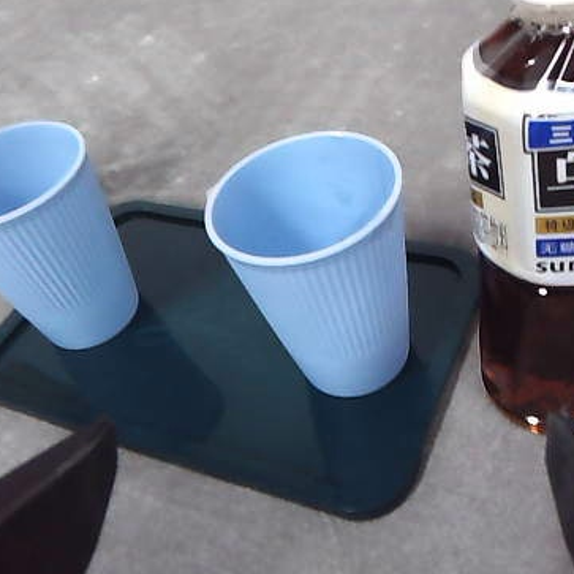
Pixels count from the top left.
Query: What's the cup at pixel x=305, y=222's width?
Result: 7.2 cm
Query: Which has the larger depth value, the cup at pixel x=305, y=222 or the bottle?
Result: the cup
Query: Estimate the physical length of the cup at pixel x=305, y=222 from the picture.
Result: 11.6 cm
